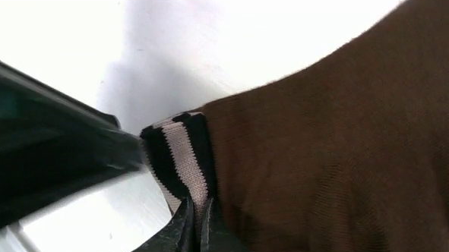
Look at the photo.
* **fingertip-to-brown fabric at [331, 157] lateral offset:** 5.5 cm to the right
